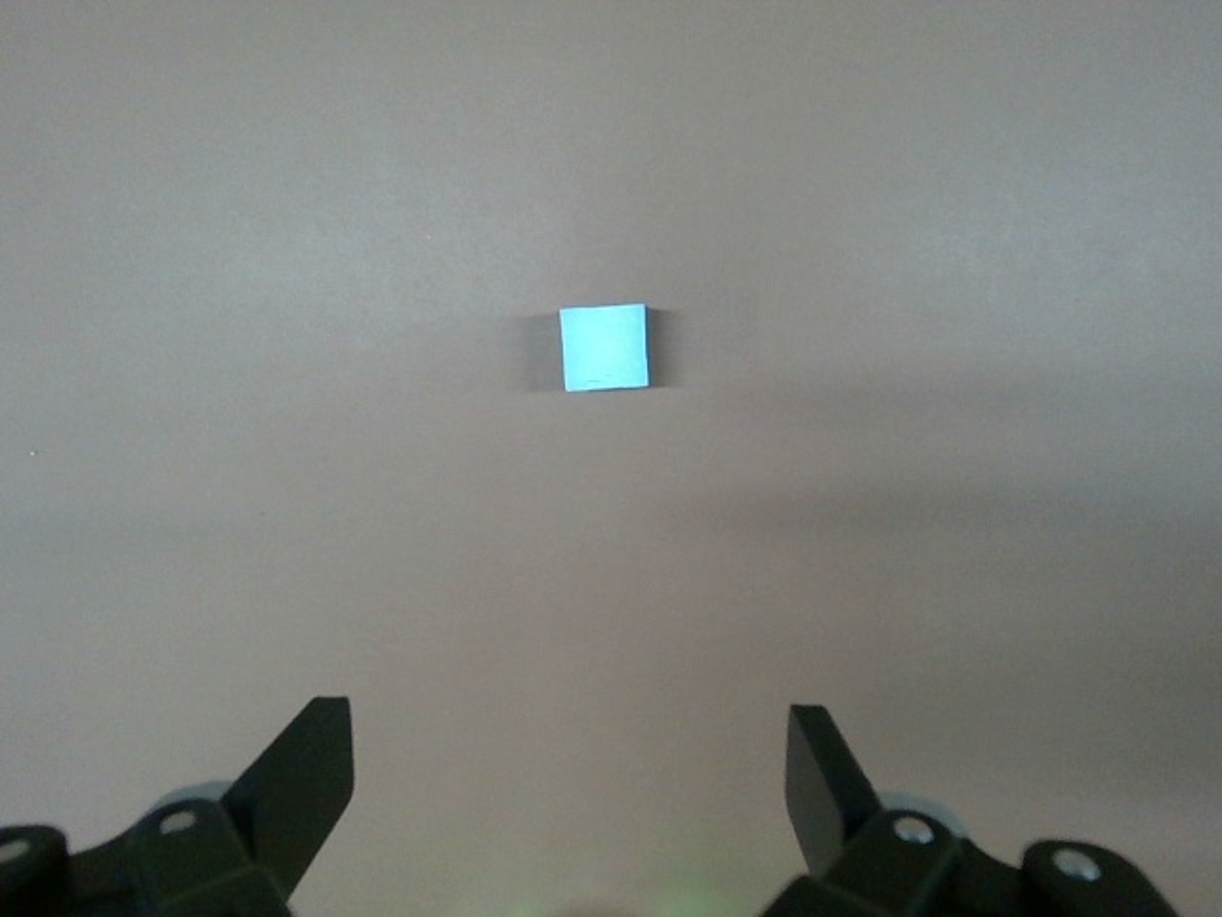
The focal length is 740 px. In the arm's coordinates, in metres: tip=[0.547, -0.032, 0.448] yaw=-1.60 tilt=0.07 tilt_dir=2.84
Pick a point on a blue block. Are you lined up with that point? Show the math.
Blue block: pixel (600, 335)
Where the gripper would land: (615, 456)
Offset right in the picture ≈ -0.007 m
Offset up in the picture ≈ 0.097 m
Picture right, in the arm's axes = (cos(yaw), sin(yaw)) = (cos(-1.60), sin(-1.60)) = (-0.029, -1.000)
Picture up, in the arm's axes = (-sin(yaw), cos(yaw)) = (1.000, -0.029)
Move = offset right × picture right + offset up × picture up = -0.007 × (-0.029, -1.000) + 0.097 × (1.000, -0.029) = (0.097, 0.004) m
New position = tip + move = (0.547, -0.032) + (0.097, 0.004) = (0.644, -0.028) m
Length of the move = √(0.097² + 0.004²) = 0.097 m
Lined up (within 0.02 m)? 0.097 ≥ 0.02, so no
